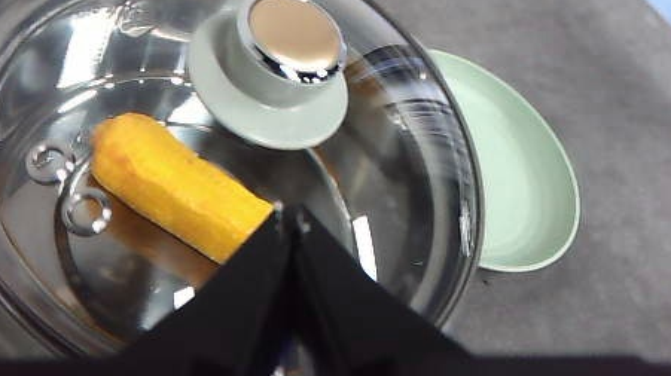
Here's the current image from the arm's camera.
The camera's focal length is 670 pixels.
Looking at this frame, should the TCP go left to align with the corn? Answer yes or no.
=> Yes
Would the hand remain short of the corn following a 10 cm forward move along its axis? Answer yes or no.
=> Yes
